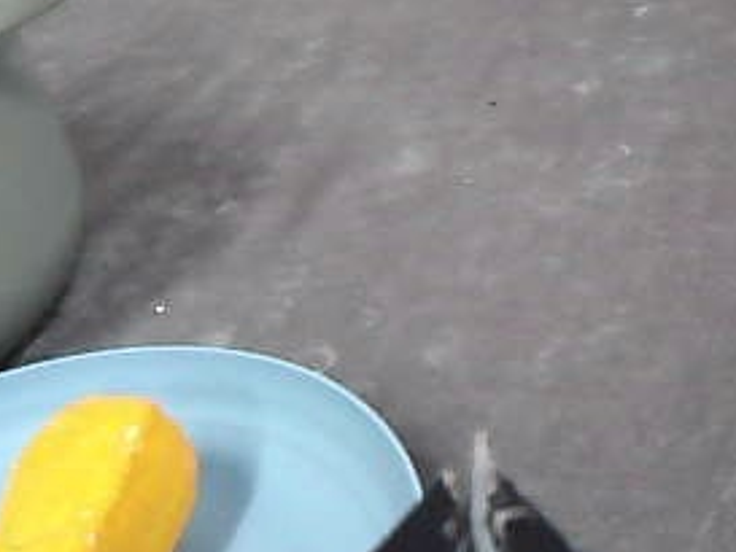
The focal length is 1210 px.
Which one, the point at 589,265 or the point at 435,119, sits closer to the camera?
the point at 589,265

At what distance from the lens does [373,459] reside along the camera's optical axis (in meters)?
0.313

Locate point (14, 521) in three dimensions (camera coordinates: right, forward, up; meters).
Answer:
(-0.080, 0.288, -0.056)

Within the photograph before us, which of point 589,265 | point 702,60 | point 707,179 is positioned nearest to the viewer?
point 589,265

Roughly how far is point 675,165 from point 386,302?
0.123 metres

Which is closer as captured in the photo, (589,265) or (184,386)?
(184,386)

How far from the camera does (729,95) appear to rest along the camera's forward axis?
1.564ft

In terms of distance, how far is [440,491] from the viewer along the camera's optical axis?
121 millimetres

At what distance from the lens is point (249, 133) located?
21.38 inches

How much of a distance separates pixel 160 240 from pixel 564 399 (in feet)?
0.643

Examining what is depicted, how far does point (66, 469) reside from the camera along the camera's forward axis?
0.297 meters

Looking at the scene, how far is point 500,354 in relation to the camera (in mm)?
366

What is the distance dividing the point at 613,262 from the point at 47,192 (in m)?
0.186

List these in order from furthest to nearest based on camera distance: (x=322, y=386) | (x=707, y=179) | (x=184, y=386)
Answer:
(x=707, y=179) > (x=184, y=386) > (x=322, y=386)

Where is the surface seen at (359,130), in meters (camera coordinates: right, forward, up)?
(-0.003, 0.523, 0.063)

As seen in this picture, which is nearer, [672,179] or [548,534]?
[548,534]

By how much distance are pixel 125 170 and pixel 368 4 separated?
0.191m

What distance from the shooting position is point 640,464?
0.312m

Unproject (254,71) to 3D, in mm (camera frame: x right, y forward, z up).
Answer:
(-55, 606, 101)

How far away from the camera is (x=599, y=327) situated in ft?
1.199

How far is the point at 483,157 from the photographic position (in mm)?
479

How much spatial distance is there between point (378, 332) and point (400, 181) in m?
0.102

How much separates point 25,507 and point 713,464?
16.8 centimetres
